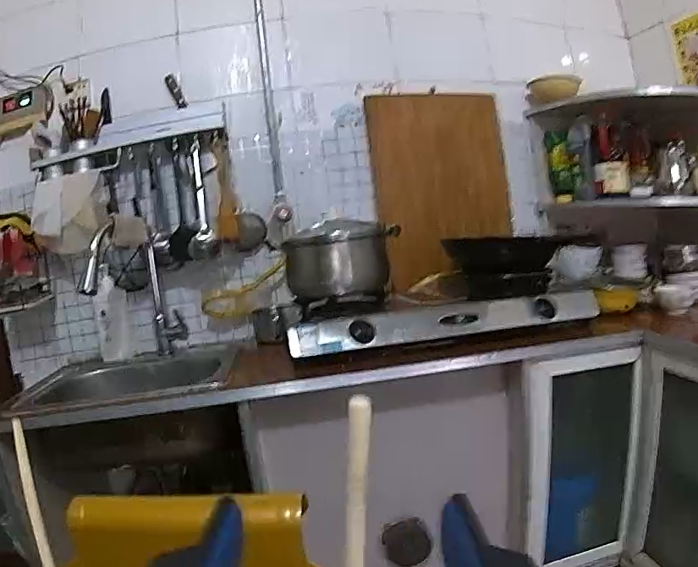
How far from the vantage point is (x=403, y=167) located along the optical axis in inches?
60.79

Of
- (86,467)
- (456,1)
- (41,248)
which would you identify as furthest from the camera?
(456,1)

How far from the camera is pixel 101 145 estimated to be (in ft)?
4.392

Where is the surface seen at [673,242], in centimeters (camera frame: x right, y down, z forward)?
(114.1, -19.1, 158.5)

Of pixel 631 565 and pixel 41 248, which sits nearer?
pixel 631 565

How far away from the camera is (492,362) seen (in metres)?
1.002

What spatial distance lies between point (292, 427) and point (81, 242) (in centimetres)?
81.0

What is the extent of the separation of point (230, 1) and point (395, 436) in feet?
4.521

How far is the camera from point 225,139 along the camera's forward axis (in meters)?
1.450

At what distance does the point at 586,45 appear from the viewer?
64.65 inches

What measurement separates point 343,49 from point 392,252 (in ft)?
2.173

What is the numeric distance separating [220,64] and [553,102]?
1016mm

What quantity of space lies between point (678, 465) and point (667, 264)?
0.730m

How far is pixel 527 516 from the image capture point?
42.10 inches

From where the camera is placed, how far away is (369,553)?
1.073 metres

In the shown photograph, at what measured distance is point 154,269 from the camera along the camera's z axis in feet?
4.381

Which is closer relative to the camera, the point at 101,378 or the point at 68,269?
the point at 101,378

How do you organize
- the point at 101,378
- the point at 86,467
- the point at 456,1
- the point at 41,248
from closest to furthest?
the point at 86,467, the point at 101,378, the point at 41,248, the point at 456,1

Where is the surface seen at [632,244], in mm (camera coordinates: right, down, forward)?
(918, -158, 1521)

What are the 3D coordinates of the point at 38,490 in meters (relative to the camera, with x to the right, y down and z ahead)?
(-0.740, 0.462, 1.000)

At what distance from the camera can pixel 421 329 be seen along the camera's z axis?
1059 mm

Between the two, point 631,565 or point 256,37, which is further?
point 256,37

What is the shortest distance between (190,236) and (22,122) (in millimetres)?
715
